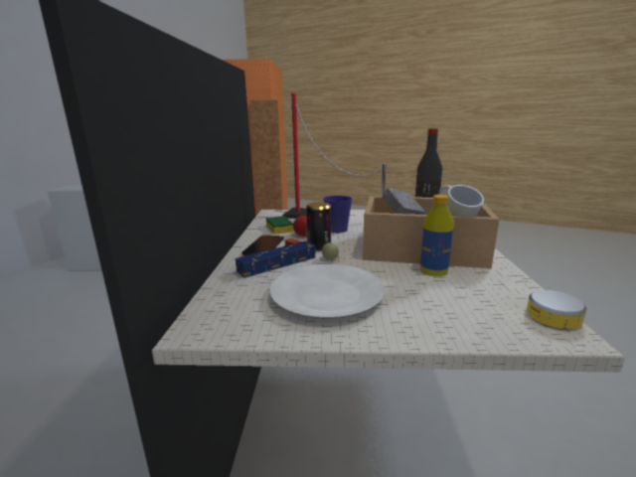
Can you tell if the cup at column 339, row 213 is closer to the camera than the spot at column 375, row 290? no
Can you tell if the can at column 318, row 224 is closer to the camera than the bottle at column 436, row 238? no
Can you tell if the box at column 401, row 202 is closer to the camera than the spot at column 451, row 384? yes
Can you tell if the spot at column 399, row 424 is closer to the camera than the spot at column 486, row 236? no
